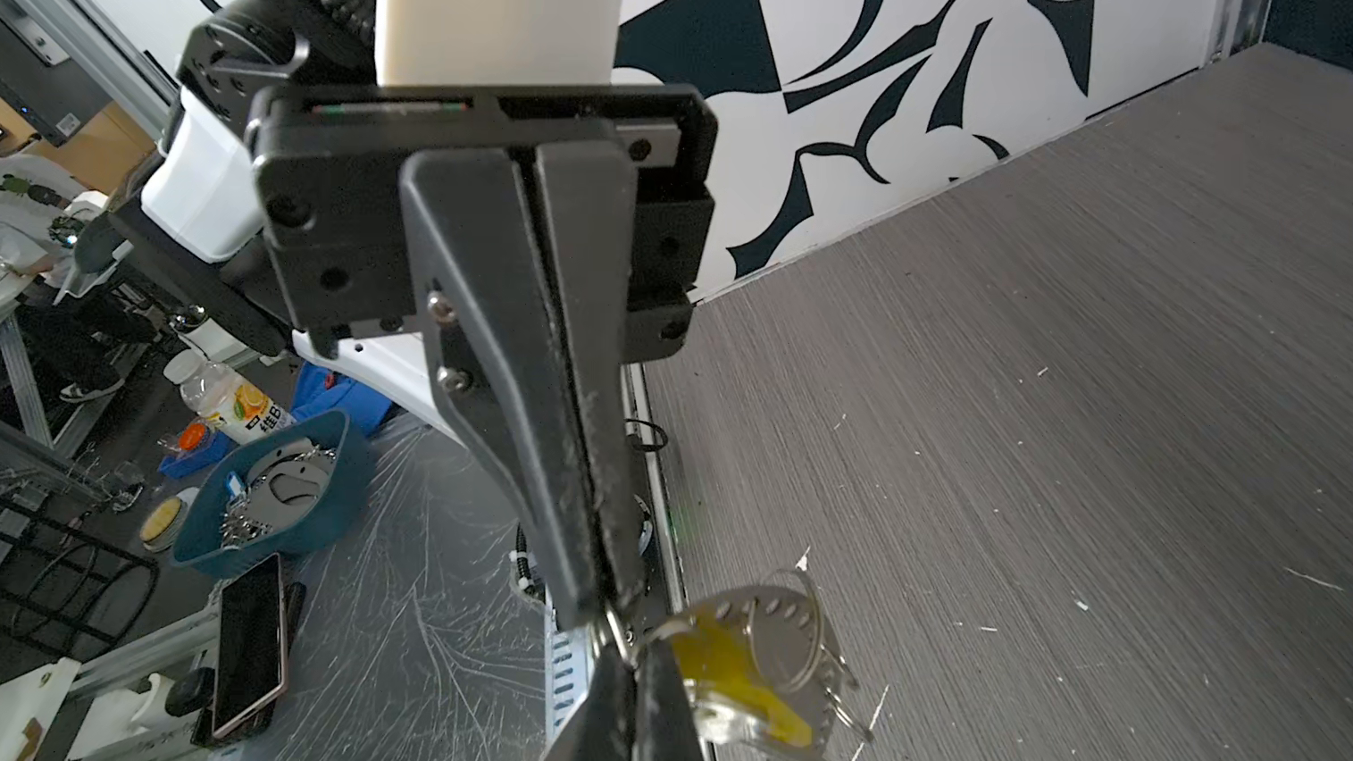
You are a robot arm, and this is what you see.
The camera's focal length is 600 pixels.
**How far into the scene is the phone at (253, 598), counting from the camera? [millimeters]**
666 mm

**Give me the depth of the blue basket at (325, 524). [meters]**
0.696 m

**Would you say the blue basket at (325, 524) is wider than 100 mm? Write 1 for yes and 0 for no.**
1

